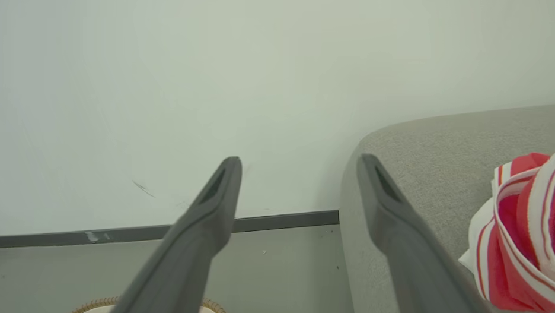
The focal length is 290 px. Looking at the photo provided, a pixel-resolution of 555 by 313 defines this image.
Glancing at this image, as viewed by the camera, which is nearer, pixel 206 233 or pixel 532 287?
pixel 206 233

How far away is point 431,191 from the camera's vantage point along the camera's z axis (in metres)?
0.300

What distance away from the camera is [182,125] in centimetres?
59.5

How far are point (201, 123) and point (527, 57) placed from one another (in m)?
0.603

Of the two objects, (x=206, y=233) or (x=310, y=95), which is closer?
(x=206, y=233)

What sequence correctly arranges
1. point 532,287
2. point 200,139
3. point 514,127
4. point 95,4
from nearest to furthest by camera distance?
1. point 532,287
2. point 514,127
3. point 95,4
4. point 200,139

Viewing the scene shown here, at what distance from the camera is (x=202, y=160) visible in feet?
2.106

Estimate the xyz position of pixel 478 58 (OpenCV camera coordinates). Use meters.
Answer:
(0.347, -0.169, 0.490)

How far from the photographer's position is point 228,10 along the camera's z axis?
0.472 meters

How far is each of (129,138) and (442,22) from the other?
62.4 centimetres

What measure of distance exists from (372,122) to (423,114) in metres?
0.095

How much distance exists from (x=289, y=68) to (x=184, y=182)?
0.357 metres

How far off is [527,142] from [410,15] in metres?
0.262

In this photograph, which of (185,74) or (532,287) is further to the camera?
(185,74)

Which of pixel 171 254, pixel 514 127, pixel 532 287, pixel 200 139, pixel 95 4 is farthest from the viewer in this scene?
pixel 200 139

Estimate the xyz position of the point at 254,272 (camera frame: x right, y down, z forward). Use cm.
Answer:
(-5.1, 26.0, 65.6)

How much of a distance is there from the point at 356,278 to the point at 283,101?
33.2 cm

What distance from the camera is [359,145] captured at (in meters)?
0.452

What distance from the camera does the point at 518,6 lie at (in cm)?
43.9

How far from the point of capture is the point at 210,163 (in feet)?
2.112

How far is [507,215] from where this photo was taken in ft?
0.630

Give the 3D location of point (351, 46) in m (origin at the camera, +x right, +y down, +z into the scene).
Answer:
(0.127, -0.188, 0.492)

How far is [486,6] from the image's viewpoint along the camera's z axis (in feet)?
1.458
